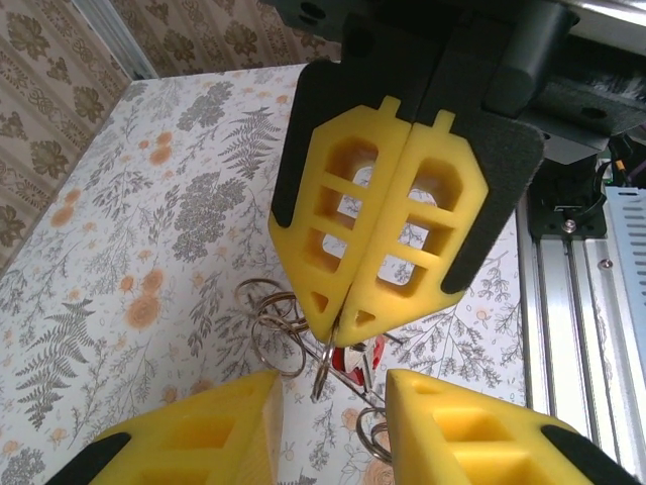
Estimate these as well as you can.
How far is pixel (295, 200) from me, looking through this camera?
Measured from the camera, pixel (295, 200) is 3.7 inches away.
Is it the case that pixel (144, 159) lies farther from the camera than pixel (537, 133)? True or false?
True
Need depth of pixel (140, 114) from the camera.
The distance between the camera and pixel (140, 114) comes out to 28.7 inches.
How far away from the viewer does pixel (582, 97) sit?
In this image, the depth of pixel (582, 97) is roughly 3.7 inches.
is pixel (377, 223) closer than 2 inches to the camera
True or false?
False
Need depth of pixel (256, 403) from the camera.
The camera sees pixel (256, 403) at a depth of 2.9 inches.
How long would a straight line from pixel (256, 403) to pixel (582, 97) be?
A string stretched from pixel (256, 403) to pixel (582, 97) would measure 4.0 inches.
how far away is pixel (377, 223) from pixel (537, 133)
A string stretched from pixel (537, 133) to pixel (377, 223) would measure 1.4 inches.
